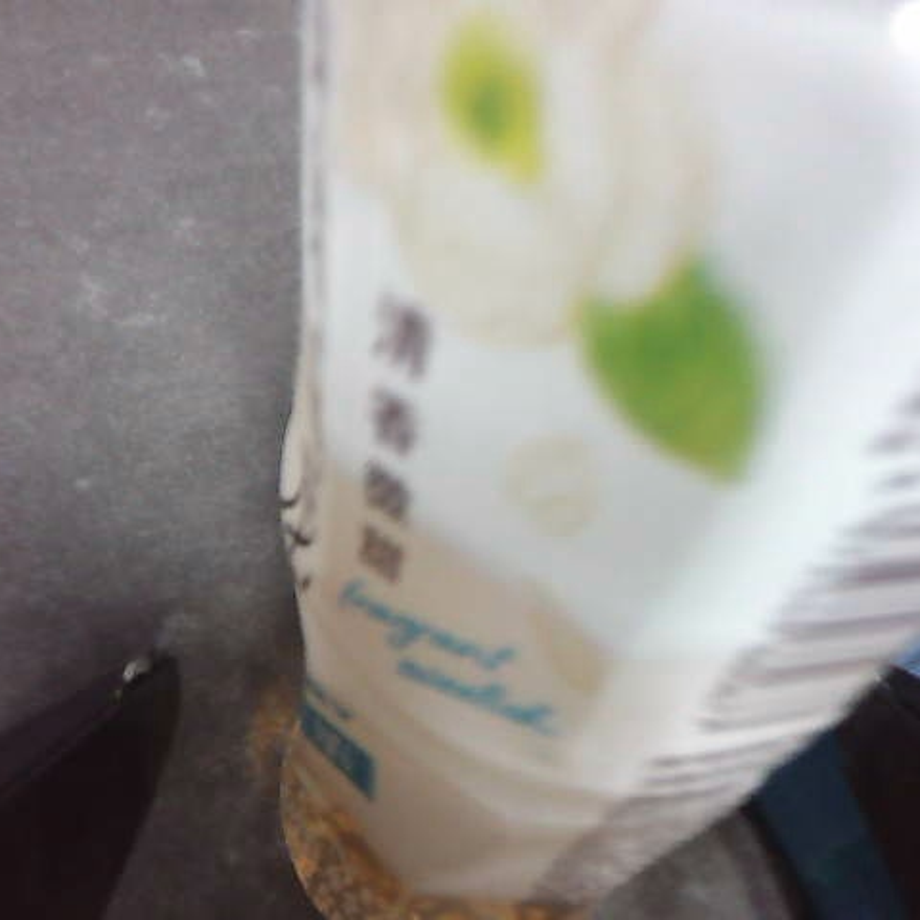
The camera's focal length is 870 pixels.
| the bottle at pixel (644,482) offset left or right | right: 0.6cm |
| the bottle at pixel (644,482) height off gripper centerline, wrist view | up: 5.5cm |
